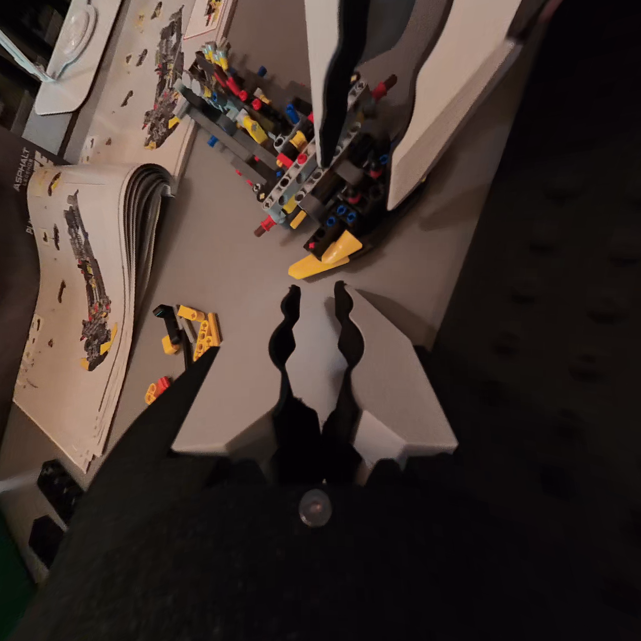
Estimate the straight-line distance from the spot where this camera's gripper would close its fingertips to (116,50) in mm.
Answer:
436

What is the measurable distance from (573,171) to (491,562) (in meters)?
0.14

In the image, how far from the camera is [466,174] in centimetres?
14.1

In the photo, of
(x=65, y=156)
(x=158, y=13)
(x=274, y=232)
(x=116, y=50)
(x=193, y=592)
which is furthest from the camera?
(x=65, y=156)

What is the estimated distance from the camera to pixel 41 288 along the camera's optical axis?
314mm

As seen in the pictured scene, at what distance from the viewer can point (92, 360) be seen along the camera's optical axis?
0.25 m

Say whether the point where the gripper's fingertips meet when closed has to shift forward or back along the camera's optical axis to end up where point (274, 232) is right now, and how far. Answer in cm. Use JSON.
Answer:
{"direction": "forward", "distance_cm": 3.6}

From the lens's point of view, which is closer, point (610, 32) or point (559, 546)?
point (559, 546)

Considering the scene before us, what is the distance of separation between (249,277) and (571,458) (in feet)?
0.61

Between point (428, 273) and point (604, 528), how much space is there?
11.2cm

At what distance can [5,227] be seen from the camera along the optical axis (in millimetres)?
291

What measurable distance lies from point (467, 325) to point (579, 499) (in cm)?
6.7

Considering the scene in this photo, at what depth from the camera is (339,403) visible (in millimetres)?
149

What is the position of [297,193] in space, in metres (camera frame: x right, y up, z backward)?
(-0.013, 0.073, -0.155)

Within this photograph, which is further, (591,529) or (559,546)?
(591,529)

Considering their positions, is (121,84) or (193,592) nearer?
(193,592)

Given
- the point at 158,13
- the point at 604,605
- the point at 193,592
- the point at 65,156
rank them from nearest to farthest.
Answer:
1. the point at 193,592
2. the point at 604,605
3. the point at 158,13
4. the point at 65,156

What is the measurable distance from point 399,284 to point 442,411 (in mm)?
87

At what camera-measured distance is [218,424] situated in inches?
2.71

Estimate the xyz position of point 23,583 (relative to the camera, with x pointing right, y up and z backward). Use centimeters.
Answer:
(-26.0, -23.0, -23.5)

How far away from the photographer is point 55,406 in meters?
0.27

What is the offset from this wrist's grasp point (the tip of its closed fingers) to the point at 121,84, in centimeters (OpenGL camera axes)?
(-22.8, 25.6, -15.5)

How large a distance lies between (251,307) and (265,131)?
4.66 inches

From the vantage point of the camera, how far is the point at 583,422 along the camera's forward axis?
9.2 centimetres

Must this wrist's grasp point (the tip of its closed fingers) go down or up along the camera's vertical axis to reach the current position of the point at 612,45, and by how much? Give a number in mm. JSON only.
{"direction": "up", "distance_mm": 94}

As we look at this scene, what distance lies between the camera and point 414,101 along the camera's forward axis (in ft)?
0.31

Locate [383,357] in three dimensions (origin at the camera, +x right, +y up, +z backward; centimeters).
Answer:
(2.1, -1.3, -9.1)
